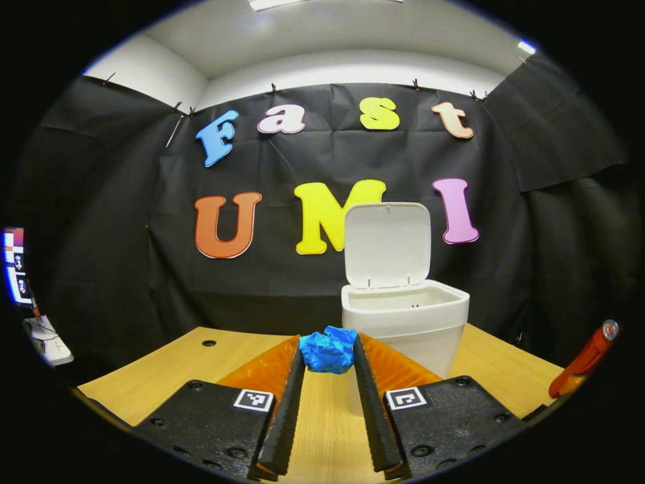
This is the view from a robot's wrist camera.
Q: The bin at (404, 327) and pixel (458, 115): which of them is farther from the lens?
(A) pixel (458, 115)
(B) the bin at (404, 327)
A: (A)
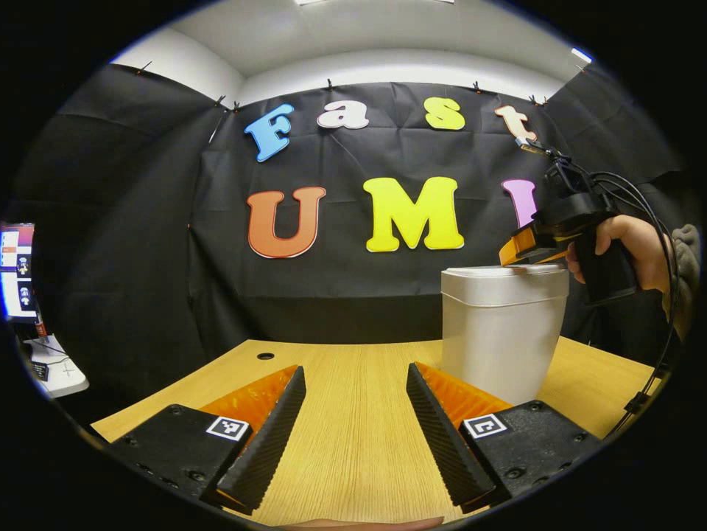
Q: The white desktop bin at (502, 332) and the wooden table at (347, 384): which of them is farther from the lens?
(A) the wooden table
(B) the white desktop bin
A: (A)
